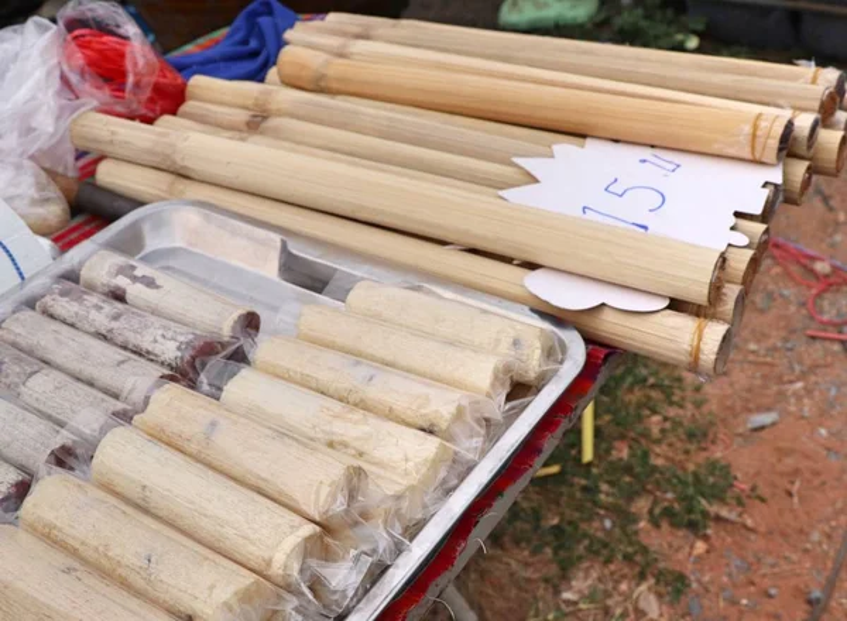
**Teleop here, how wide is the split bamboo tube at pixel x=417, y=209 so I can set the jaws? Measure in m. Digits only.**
0.032

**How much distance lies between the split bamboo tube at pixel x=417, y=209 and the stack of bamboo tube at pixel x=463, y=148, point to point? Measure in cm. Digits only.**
9.4

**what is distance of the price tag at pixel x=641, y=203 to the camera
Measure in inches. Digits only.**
34.2

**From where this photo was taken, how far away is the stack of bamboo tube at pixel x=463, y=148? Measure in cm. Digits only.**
94.9

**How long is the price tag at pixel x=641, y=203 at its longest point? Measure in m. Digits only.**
0.187

